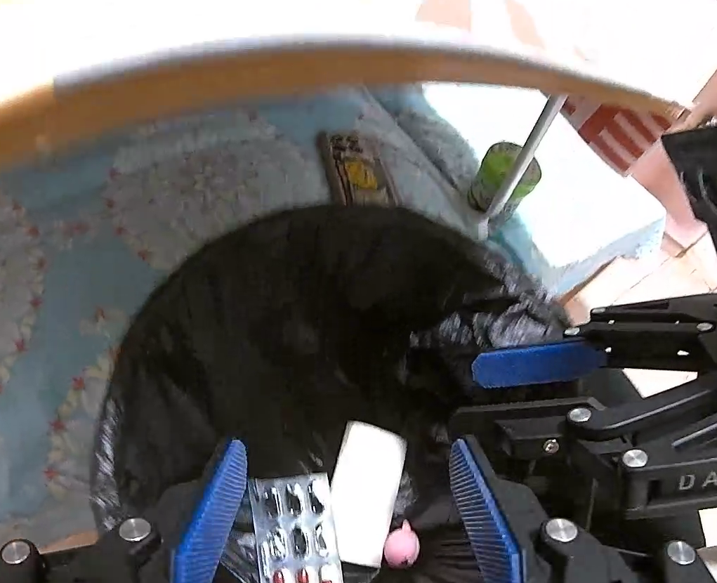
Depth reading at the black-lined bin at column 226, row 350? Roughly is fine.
20 cm.
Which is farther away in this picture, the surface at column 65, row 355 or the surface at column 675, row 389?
The surface at column 65, row 355.
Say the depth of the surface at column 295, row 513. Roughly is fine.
26 cm.
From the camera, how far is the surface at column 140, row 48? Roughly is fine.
7 cm.
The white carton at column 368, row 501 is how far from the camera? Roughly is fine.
27 cm.
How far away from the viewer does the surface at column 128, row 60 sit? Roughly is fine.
7 cm.
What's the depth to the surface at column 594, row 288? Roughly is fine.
123 cm.
